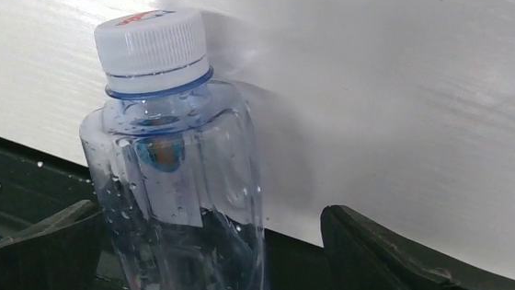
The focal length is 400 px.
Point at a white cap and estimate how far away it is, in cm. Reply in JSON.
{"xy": [149, 41], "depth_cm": 11.5}
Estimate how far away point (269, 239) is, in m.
0.185
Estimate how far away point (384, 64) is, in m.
0.135
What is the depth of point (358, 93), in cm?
14.2
